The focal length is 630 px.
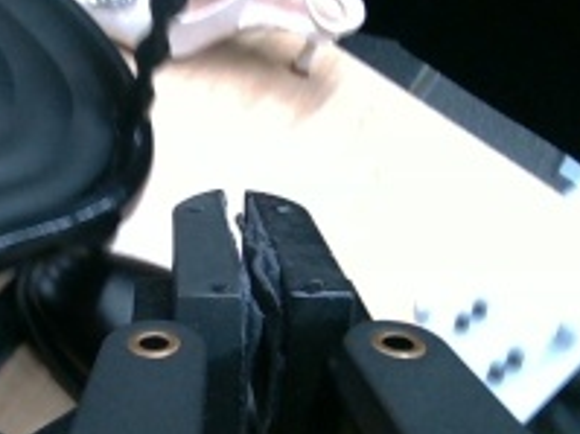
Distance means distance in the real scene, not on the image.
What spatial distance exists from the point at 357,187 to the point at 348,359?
0.43 meters

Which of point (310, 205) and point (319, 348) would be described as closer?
point (319, 348)

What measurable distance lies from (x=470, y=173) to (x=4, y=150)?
1.322ft

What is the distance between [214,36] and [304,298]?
447mm

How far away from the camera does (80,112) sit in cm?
29.0

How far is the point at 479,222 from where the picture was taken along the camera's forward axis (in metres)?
0.53

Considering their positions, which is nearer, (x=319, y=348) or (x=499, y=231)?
(x=319, y=348)

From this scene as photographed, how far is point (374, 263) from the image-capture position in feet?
1.51

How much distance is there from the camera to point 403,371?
7.1cm

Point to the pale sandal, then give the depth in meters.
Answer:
(240, 4), 0.486 meters

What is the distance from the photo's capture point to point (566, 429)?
8.70 inches

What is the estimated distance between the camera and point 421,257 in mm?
482

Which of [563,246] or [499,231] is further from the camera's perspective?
[499,231]

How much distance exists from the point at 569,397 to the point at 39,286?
246 millimetres

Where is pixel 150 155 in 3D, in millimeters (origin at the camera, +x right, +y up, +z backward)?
(-67, 29, -298)

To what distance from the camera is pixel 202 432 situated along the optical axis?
0.06 metres

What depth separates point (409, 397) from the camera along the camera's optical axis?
67 millimetres

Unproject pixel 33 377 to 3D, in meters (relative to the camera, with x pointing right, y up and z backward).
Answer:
(-0.136, -0.086, -0.316)
